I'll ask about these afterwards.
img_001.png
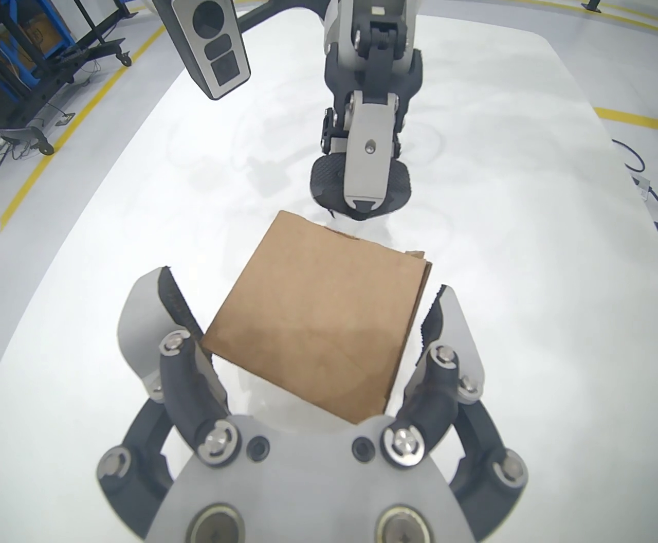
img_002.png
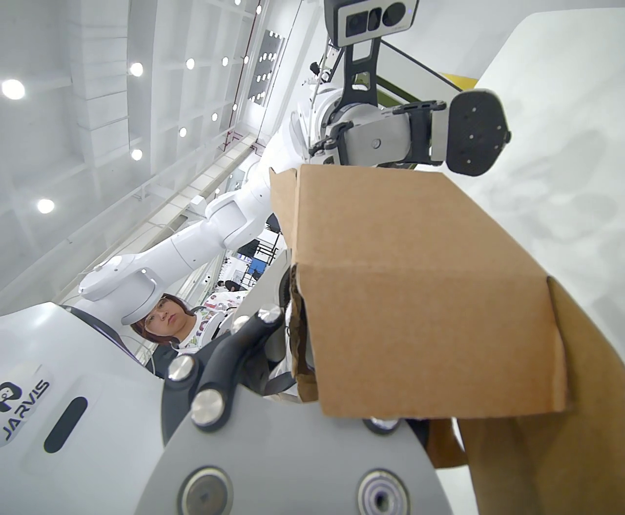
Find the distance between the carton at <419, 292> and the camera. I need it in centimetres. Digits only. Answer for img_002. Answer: 6.5
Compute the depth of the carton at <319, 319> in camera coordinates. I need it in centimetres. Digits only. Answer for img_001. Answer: 10.5
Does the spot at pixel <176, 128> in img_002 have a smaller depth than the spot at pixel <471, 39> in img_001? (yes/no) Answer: no
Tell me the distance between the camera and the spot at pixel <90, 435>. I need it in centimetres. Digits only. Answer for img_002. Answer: 26.8
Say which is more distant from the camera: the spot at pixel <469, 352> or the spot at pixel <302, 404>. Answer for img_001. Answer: spot at pixel <302, 404>
